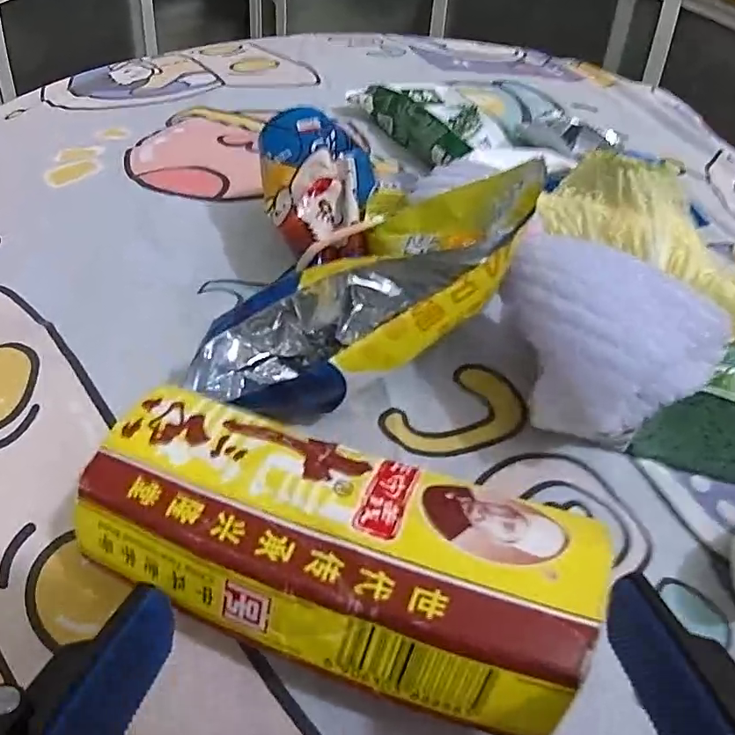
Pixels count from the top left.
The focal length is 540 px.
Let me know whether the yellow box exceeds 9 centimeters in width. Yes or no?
no
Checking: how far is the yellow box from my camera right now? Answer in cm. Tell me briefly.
The camera is separated from the yellow box by 10.1 centimeters.
